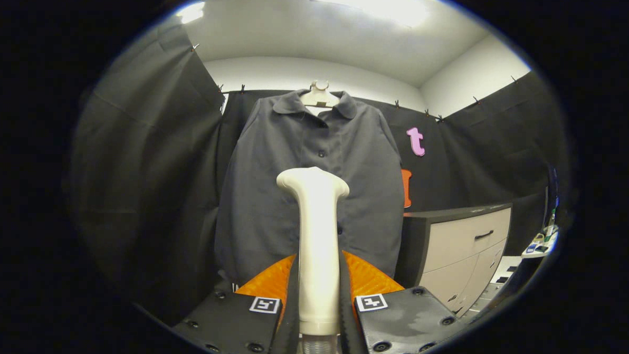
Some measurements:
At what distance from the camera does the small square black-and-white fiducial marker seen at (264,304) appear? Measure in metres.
0.059 metres or so.
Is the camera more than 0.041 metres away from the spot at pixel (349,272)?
Yep
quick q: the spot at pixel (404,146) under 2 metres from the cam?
Yep
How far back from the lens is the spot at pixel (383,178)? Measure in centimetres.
The camera is 42.2 centimetres from the spot at pixel (383,178).
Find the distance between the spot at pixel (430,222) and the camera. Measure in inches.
12.9 inches.
